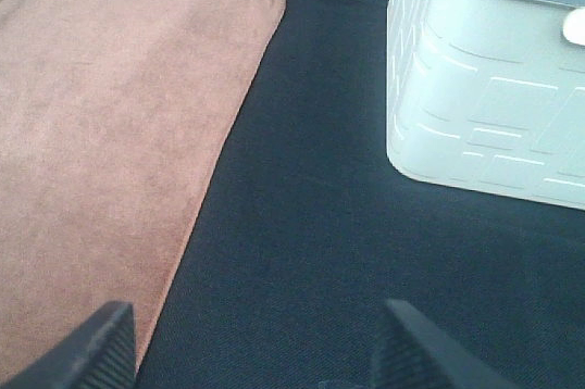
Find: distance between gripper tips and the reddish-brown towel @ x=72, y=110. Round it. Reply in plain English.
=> Roughly 0.45 metres.
